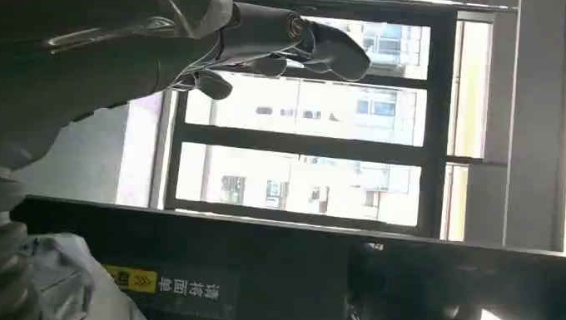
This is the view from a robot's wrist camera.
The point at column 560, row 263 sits 32.1 cm from the camera.
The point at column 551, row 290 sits 31.6 cm from the camera.
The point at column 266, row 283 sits 33.0 cm from the camera.
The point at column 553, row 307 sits 31.3 cm from the camera.
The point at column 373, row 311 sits 32.2 cm from the camera.
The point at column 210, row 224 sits 33.9 cm from the camera.
